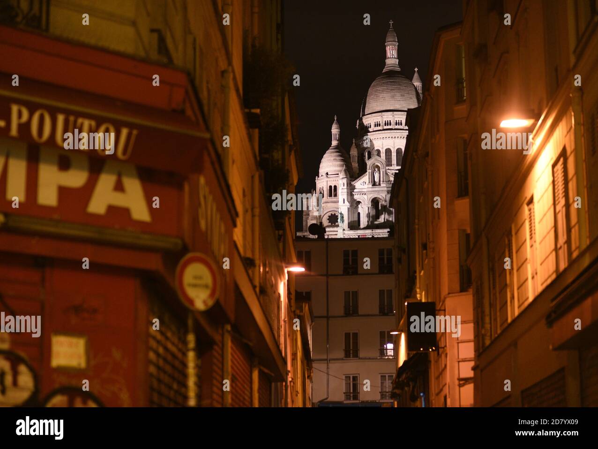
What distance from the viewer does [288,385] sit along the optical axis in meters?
37.4

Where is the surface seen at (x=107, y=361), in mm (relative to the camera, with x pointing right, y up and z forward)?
(-1665, -1190, 8942)

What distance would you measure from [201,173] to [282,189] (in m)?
19.1

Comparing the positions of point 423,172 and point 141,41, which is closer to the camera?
point 141,41

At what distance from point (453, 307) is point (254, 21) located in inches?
463

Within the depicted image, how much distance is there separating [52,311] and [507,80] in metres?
16.9

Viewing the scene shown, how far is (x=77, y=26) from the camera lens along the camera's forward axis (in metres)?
9.71

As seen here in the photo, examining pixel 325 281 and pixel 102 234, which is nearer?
pixel 102 234

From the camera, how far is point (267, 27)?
30248 mm

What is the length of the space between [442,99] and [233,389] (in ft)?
64.0

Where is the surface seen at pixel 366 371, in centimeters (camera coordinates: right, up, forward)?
(518, -1134, 7926)

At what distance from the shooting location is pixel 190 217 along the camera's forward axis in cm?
1028

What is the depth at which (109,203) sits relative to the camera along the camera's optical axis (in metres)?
9.13

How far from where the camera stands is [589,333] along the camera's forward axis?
47.9 feet

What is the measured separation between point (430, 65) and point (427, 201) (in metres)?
5.95

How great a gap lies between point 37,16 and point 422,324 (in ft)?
87.5

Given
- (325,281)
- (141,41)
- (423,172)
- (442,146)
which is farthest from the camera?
(325,281)

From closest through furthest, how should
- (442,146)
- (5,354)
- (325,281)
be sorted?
(5,354)
(442,146)
(325,281)

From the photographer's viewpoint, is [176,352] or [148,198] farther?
[176,352]

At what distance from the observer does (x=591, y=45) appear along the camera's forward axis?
566 inches

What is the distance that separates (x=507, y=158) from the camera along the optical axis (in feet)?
77.3

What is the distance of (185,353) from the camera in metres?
12.2

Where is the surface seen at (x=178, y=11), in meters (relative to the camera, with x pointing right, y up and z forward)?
(-1.39, 2.46, 11.84)
